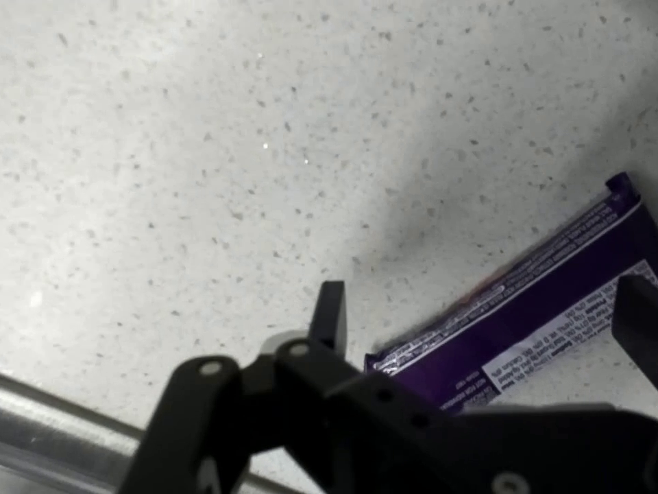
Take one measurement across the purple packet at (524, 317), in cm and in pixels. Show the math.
True size ≈ 3.7 cm
Edges: (497, 273), (550, 359)
Apparent size = √((550 − 497)² + (359 − 273)²) = 101 px
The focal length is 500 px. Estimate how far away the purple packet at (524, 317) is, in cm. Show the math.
Depth = focal length × true size / apparent size = 500 × 3.7 / 101 = 18.3 cm
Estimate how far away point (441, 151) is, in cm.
17.8
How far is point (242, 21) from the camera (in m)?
0.158
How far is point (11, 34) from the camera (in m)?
0.155
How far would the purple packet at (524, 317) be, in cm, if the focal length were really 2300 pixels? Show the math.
Depth = focal length × true size / apparent size = 2300 × 3.7 / 101 = 84.3 cm
